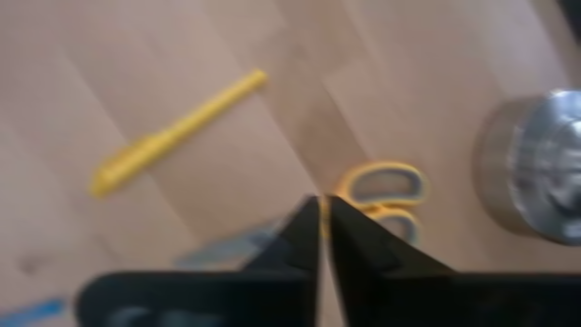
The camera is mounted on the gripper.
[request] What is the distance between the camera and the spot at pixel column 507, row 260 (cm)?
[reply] The camera is 25.7 cm from the spot at pixel column 507, row 260.
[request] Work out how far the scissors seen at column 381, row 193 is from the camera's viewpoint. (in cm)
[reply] Estimated at 23.2 cm.
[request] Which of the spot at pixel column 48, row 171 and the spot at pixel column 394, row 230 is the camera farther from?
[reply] My answer is the spot at pixel column 394, row 230.
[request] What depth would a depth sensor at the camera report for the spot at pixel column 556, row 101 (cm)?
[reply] It's about 23.4 cm away.
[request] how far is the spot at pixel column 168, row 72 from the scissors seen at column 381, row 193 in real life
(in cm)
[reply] That's roughly 18.0 cm.
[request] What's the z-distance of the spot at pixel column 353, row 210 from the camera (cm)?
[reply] Close to 9.2 cm.
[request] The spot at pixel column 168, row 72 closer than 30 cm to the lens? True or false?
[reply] True
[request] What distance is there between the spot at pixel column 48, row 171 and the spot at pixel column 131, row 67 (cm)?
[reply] Looks like 8.3 cm.
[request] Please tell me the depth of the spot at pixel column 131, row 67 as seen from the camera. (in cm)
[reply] It's 19.4 cm away.
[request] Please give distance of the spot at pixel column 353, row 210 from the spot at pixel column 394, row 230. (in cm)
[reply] Best guess: 15.7 cm.
